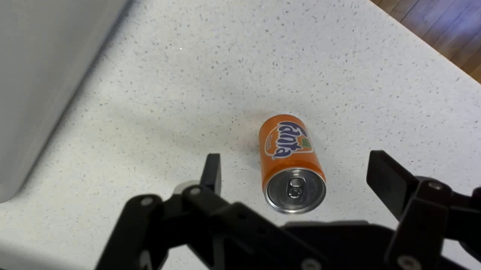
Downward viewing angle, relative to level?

roughly 60 deg

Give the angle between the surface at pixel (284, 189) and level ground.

roughly 8 deg

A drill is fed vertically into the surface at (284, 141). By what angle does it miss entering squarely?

roughly 88 deg

